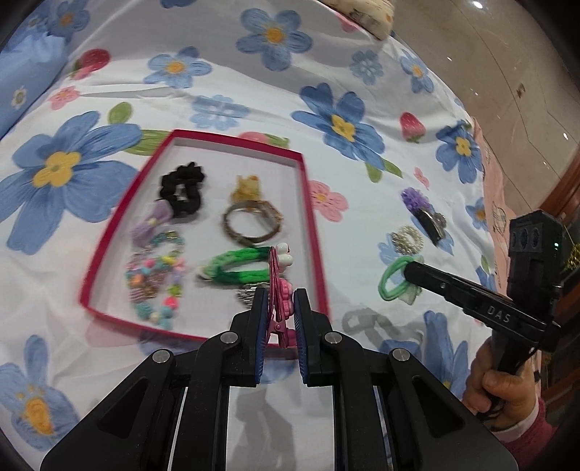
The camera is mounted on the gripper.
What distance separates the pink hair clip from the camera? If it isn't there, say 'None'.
0.121m.
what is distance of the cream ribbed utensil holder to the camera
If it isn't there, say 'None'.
None
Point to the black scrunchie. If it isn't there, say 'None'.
(181,190)
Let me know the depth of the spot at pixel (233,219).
0.251m.
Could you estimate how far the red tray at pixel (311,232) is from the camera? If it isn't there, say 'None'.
0.249m.
